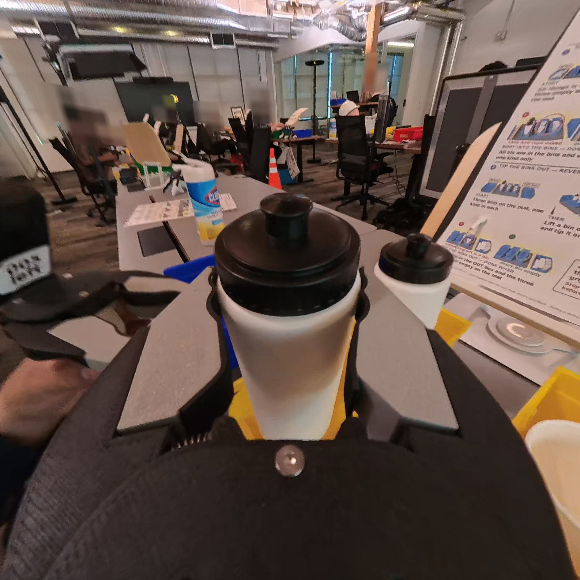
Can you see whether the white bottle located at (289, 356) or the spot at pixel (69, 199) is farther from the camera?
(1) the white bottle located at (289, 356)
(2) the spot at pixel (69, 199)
2

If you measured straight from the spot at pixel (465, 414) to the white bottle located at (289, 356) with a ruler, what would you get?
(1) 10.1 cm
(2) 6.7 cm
2

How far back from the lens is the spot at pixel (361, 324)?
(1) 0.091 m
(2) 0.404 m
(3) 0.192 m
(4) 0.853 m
1

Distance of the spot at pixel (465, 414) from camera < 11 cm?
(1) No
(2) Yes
2

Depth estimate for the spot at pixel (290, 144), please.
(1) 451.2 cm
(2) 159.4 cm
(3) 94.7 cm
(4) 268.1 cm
1

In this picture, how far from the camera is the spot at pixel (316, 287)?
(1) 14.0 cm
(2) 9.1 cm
2

